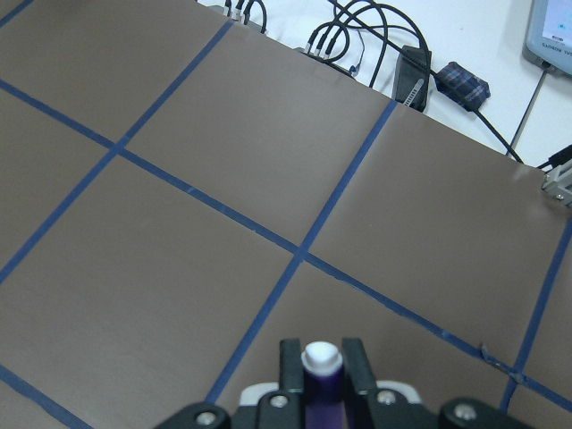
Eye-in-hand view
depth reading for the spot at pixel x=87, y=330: 39 centimeters
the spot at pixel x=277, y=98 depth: 51 centimeters
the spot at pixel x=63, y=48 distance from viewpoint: 52 centimeters
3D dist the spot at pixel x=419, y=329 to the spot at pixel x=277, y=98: 31 centimeters
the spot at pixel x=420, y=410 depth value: 11 centimeters
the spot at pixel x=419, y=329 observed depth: 42 centimeters
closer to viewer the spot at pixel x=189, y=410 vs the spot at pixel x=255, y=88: The spot at pixel x=189, y=410
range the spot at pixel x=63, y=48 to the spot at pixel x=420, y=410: 58 centimeters
